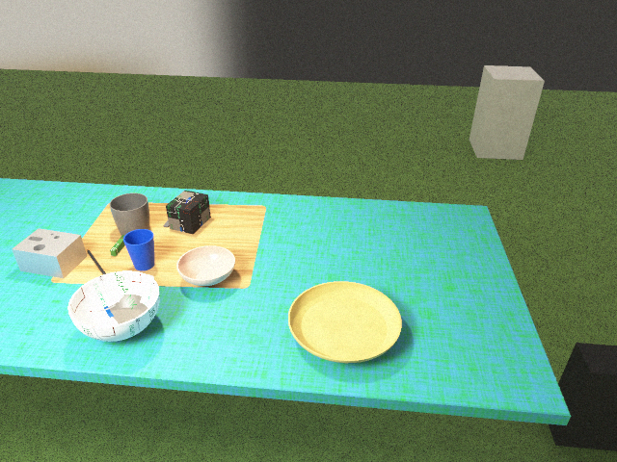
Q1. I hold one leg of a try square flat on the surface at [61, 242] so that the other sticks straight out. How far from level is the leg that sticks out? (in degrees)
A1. Around 88°.

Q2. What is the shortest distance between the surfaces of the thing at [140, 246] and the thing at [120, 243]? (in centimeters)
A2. Around 5.7 centimeters.

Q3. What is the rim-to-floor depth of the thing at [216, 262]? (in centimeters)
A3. Around 4.0 centimeters.

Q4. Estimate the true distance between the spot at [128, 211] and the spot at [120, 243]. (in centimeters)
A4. Around 8.2 centimeters.

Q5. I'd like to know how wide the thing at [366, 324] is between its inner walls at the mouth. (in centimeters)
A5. Around 21.7 centimeters.

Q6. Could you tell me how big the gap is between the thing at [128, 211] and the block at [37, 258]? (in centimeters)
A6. Around 9.5 centimeters.

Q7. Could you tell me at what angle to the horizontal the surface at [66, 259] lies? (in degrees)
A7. Around 90°.

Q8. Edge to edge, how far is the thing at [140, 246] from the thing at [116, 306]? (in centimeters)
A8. Around 8.4 centimeters.

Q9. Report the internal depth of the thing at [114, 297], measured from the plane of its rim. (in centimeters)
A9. Around 6.7 centimeters.

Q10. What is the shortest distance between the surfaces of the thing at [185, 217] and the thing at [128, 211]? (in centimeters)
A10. Around 4.3 centimeters.

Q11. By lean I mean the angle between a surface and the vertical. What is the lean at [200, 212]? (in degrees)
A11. Around 0°.

